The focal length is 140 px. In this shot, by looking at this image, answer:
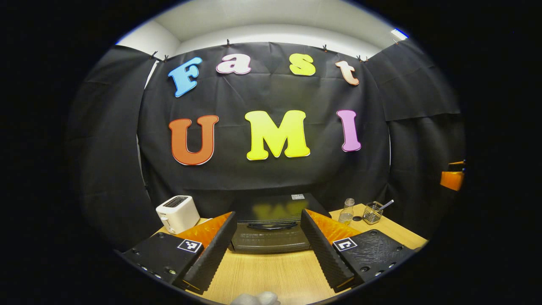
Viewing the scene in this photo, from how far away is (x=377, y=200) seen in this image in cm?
70.5

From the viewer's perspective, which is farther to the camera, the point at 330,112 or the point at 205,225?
the point at 330,112

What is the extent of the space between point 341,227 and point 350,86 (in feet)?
3.34

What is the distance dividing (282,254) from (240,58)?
119.3 centimetres

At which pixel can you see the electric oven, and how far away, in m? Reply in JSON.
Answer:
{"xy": [271, 224], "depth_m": 0.307}

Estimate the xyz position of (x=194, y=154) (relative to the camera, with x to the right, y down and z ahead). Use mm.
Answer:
(-389, -7, 622)

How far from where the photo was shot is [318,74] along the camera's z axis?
0.71m

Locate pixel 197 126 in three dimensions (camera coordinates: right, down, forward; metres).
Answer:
(-0.388, -0.180, 0.636)

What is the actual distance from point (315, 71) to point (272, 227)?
3.233 ft

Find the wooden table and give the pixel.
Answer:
(275, 275)

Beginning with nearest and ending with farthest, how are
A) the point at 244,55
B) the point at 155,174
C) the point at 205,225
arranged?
the point at 205,225
the point at 155,174
the point at 244,55

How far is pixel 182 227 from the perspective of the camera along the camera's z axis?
1.311 ft

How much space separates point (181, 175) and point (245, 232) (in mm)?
502

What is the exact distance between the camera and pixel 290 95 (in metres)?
0.71

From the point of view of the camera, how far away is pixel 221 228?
9.9cm

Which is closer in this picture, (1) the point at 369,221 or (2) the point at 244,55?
(1) the point at 369,221

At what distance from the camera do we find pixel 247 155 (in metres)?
0.66

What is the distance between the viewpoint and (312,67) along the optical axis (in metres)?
0.70

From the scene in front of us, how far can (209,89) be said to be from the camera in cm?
64.6
